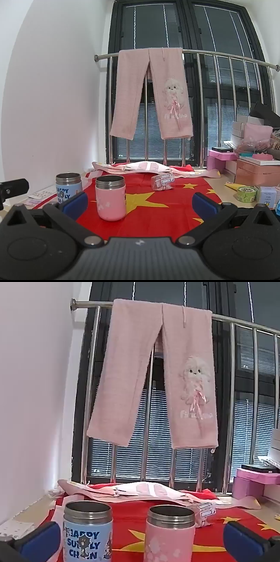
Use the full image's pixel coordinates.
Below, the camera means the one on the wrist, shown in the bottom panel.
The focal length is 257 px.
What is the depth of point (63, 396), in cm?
115.9
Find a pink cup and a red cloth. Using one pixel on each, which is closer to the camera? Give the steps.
Pink cup: pixel (169, 541), depth ≈ 38.4 cm
Red cloth: pixel (209, 560), depth ≈ 47.1 cm
Compare the depths: 38.4 < 47.1
Closer: pink cup
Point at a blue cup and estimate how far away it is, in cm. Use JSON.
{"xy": [88, 538], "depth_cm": 37.3}
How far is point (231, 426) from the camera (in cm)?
115.8
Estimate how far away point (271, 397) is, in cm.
121.9
